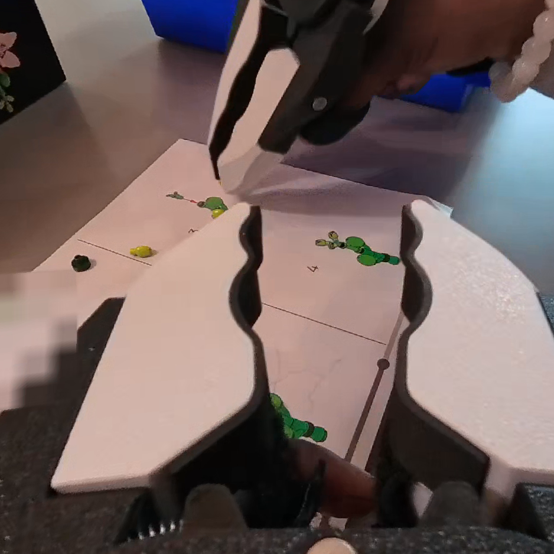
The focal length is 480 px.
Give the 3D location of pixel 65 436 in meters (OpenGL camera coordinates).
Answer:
(-0.029, -0.022, -0.074)

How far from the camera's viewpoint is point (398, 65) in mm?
193

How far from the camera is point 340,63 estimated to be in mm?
168

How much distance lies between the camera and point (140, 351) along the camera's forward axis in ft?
0.283

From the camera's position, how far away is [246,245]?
11.0cm

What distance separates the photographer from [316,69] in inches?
6.67

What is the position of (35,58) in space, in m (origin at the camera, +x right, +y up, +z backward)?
(-0.161, 0.151, -0.335)

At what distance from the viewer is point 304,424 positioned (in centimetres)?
18.1

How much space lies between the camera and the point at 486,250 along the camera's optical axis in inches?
3.93

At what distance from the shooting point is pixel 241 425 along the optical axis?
72mm

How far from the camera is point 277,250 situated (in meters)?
0.239
